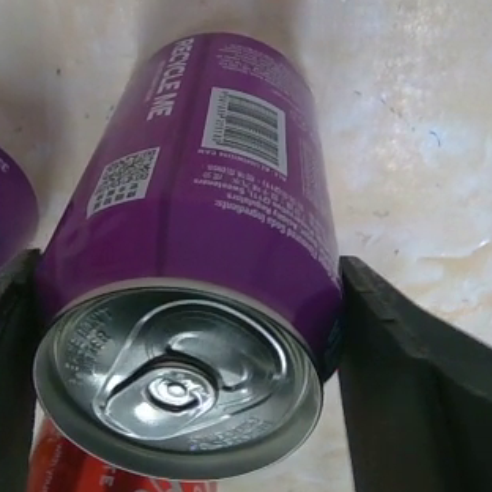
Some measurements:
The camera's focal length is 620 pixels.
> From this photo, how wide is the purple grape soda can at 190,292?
5.6 centimetres
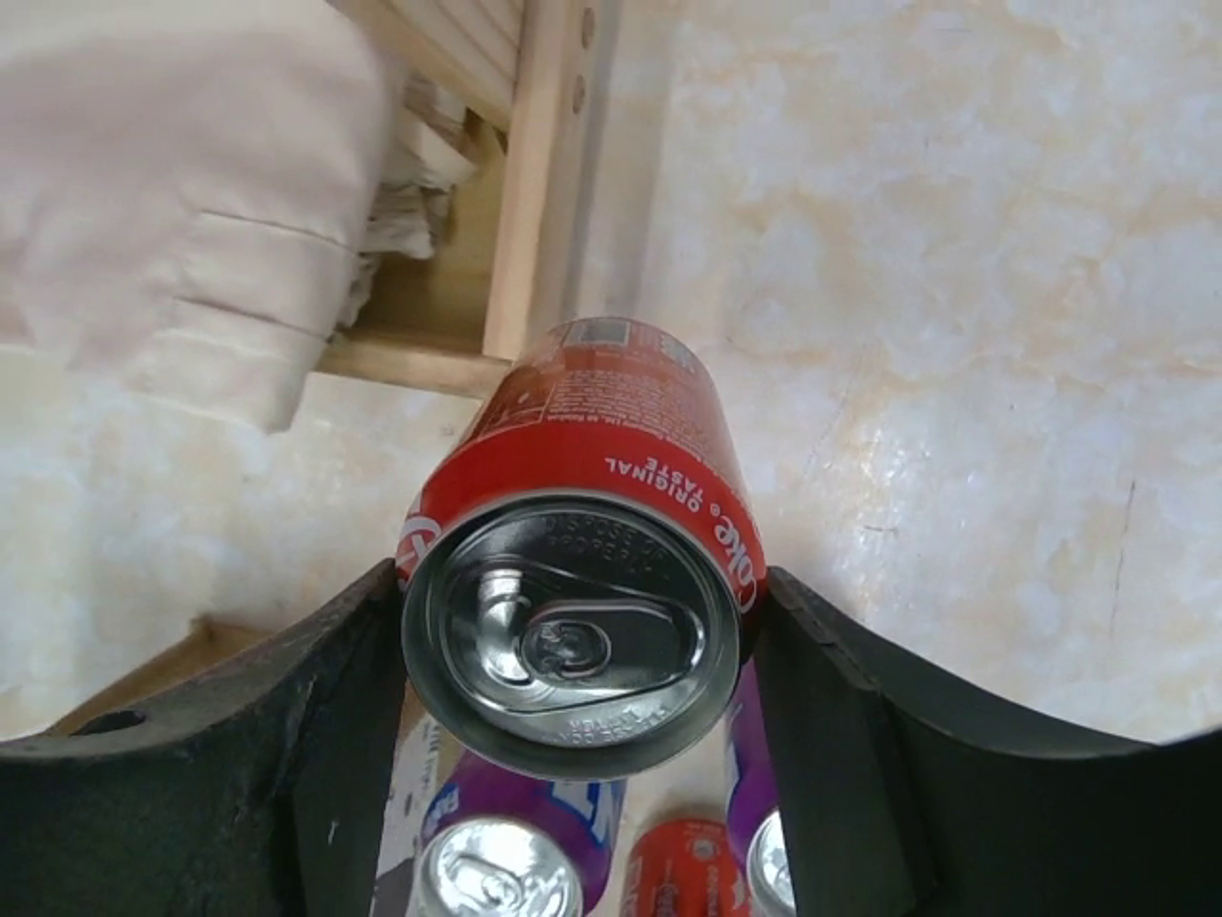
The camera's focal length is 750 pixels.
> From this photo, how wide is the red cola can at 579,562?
5.6 centimetres
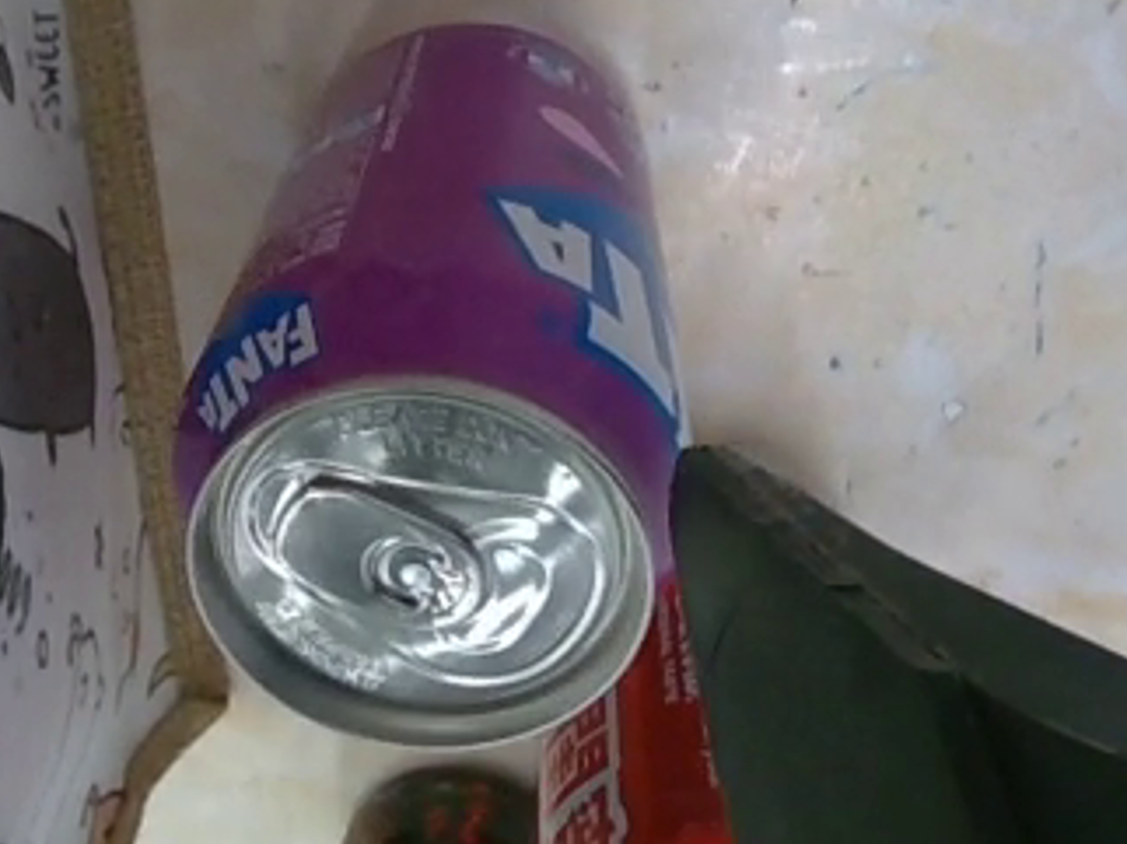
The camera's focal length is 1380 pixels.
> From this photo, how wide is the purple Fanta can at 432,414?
5.7 centimetres
